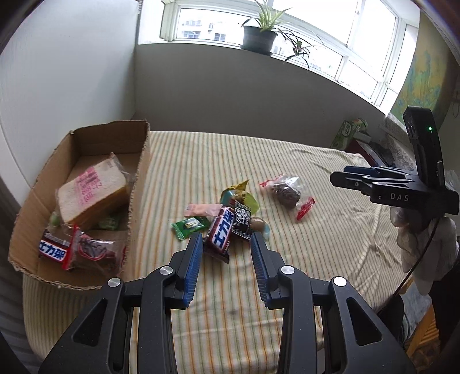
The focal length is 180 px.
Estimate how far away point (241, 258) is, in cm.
19.8
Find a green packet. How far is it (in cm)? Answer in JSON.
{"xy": [187, 226], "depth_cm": 21.0}
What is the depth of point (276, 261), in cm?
8.4
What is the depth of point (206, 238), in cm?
18.8
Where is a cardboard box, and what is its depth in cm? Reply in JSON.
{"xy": [83, 147], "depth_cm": 24.4}
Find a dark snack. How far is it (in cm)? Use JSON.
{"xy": [240, 227], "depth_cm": 20.3}
